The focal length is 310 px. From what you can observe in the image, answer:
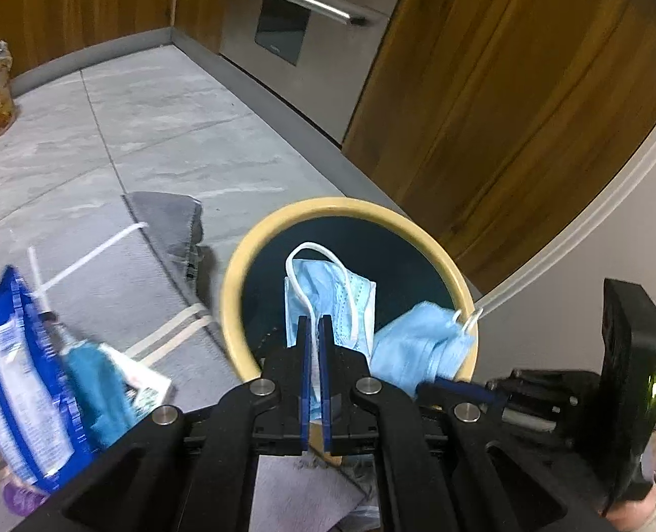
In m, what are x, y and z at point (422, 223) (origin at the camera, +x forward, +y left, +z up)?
(0.598, -0.189, 0.083)

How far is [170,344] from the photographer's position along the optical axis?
0.785 feet

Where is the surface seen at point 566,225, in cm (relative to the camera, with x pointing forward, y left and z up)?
(37.6, -37.3, 5.7)

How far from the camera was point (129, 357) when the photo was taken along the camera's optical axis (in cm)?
22.1

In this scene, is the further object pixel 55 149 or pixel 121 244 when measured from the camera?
pixel 55 149

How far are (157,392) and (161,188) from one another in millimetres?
537

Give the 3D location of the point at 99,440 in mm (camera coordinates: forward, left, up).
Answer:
(132, 141, -114)

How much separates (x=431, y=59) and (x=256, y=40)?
1.696ft

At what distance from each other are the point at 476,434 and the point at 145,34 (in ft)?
5.039

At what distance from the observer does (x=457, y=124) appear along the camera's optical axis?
438 mm

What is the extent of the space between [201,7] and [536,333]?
4.275 feet

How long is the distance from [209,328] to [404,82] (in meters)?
0.492

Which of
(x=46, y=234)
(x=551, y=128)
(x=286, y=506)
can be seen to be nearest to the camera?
(x=286, y=506)

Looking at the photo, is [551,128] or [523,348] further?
[523,348]

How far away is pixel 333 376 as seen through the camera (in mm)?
90

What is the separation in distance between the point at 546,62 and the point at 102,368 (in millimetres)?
594

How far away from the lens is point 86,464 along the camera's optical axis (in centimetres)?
11.3

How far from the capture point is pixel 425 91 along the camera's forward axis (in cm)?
44.5

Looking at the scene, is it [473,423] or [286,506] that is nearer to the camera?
[473,423]

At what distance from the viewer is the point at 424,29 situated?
37.7 centimetres

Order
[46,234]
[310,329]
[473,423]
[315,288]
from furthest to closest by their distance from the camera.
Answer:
[46,234], [315,288], [310,329], [473,423]

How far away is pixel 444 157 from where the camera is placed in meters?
0.488

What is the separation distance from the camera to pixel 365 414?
0.075 m
